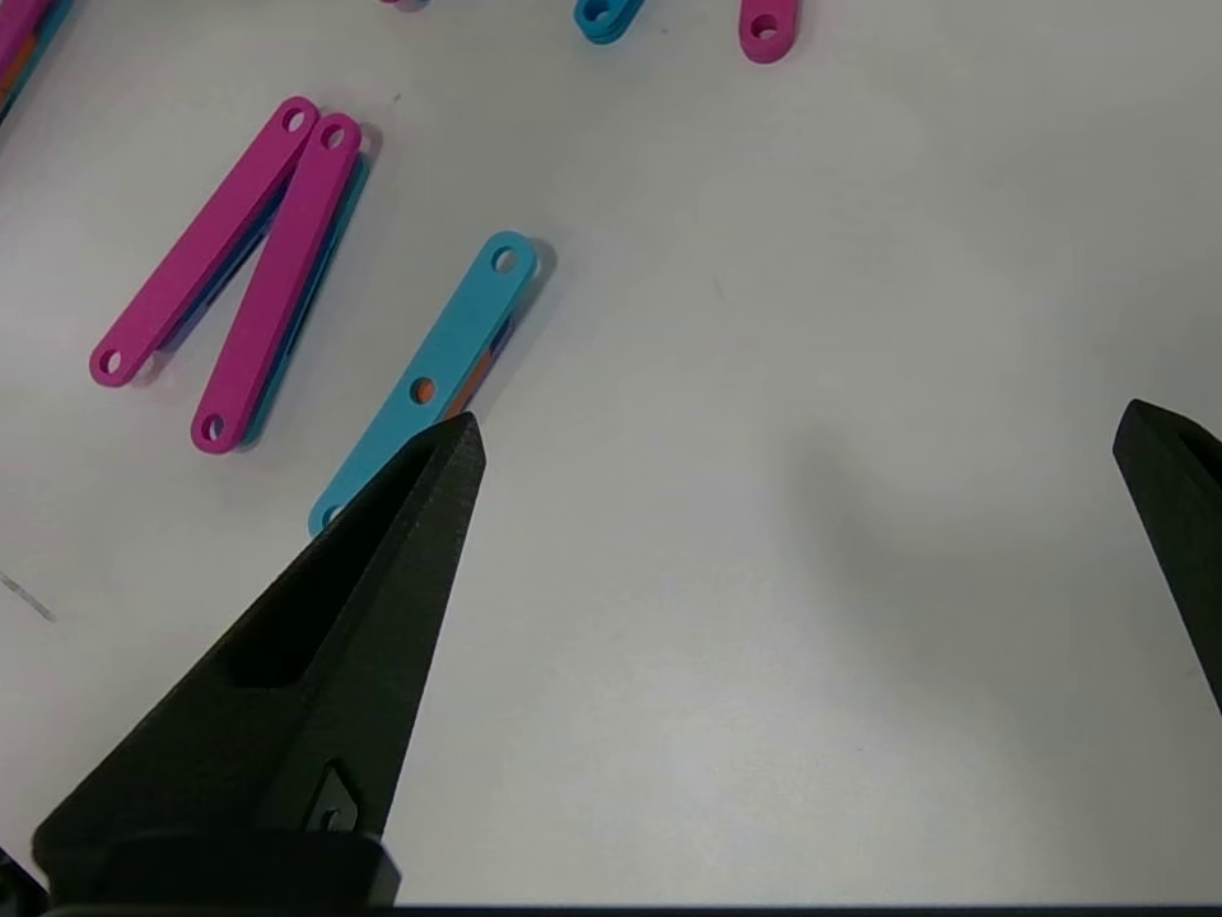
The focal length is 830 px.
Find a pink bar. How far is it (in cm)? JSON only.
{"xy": [234, 390], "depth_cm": 28.6}
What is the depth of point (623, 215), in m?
0.275
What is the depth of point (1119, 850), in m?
0.206
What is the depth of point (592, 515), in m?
0.257
